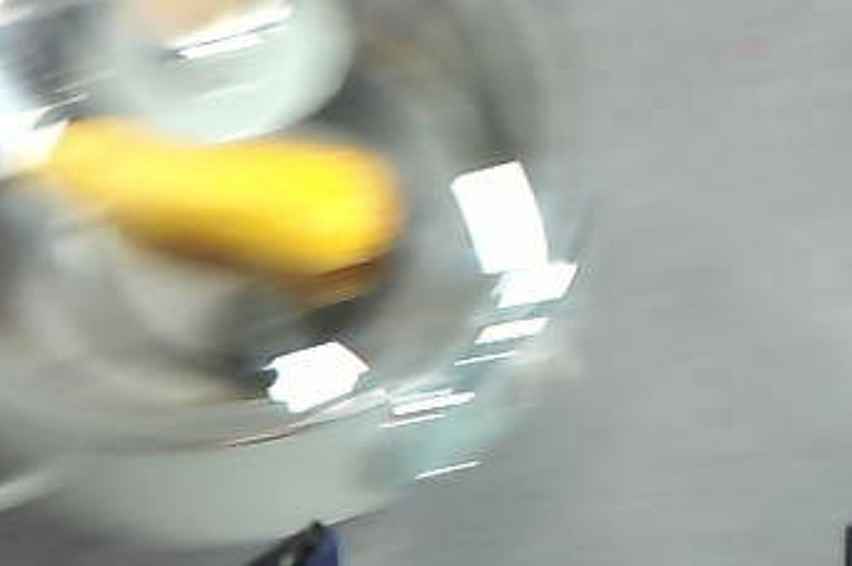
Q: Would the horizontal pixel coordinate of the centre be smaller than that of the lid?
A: no
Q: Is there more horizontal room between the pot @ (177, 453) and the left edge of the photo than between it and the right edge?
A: no
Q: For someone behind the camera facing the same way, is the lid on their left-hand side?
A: yes
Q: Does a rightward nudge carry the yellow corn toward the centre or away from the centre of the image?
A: toward the centre
